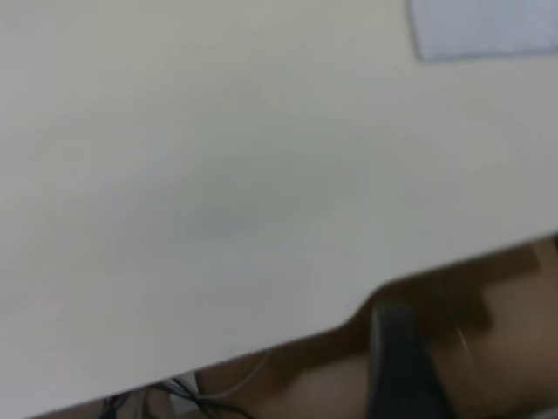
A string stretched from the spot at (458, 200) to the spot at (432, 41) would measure 165mm.
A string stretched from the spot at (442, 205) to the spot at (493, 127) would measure 94mm.
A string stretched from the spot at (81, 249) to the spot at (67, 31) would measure 226mm.
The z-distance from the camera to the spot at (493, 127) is 504mm.
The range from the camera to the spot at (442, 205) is 480mm.
